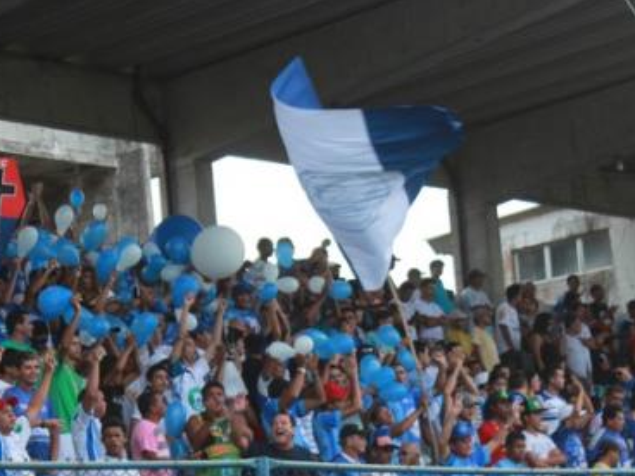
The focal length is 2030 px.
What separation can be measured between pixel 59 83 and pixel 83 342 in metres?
8.09

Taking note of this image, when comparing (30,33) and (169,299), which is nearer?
(169,299)

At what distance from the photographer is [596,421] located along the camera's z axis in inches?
700

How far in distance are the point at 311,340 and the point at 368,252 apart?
3790 millimetres

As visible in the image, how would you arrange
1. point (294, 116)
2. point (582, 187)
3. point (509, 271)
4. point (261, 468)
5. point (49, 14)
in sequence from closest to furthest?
point (261, 468) → point (294, 116) → point (49, 14) → point (582, 187) → point (509, 271)

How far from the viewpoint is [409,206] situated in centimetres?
1213

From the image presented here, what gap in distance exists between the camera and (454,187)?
86.9 feet

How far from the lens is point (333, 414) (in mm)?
14620

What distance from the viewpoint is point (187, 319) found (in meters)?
15.0

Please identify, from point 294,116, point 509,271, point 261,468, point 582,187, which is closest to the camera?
point 261,468

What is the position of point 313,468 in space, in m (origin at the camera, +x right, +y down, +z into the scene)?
(-0.02, 0.92, 8.14)

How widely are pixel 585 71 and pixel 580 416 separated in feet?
26.8

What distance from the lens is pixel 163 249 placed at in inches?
685

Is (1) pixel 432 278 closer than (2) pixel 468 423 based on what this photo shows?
No

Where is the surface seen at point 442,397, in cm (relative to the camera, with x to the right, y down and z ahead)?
(100, 128, 1627)

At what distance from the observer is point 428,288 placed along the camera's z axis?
67.0ft

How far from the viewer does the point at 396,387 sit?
51.5ft

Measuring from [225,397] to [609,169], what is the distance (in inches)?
656

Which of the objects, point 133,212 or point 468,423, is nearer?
point 468,423

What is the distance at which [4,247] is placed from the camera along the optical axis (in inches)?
615

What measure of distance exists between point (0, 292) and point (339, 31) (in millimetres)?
7256

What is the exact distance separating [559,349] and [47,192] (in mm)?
14209

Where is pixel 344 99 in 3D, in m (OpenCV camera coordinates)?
(0.28, -1.44, 21.10)
